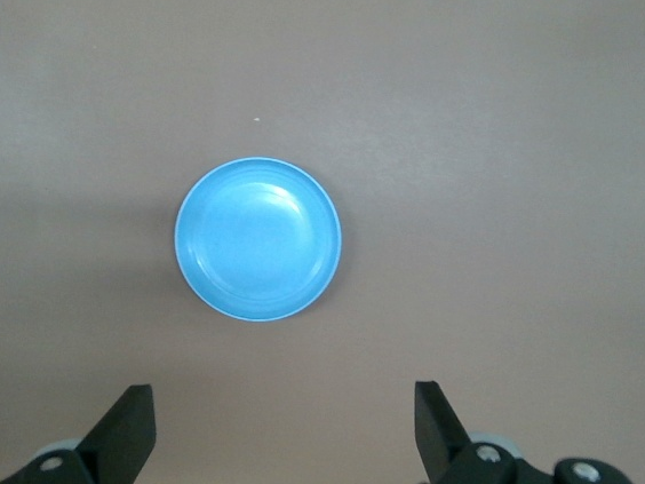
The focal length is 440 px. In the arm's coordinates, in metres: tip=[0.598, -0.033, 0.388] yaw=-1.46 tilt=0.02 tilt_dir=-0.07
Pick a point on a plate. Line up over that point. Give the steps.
Plate: at (259, 228)
Where the gripper would land: (301, 247)
Error right in the picture: about -0.052 m
Error up in the picture: about 0.025 m
Picture right, in the arm's axes = (cos(yaw), sin(yaw)) = (cos(-1.46), sin(-1.46)) = (0.111, -0.994)
Picture up, in the arm's axes = (-sin(yaw), cos(yaw)) = (0.994, 0.111)
Move = error right * picture right + error up * picture up = -0.052 * (0.111, -0.994) + 0.025 * (0.994, 0.111) = (0.019, 0.054) m
Target = tip + move = (0.598, -0.033) + (0.019, 0.054) = (0.617, 0.021) m
Length of the move = sqrt(0.019^2 + 0.054^2) = 0.057 m
Lined up already (within 0.02 m)? 0.057 >= 0.02, so no
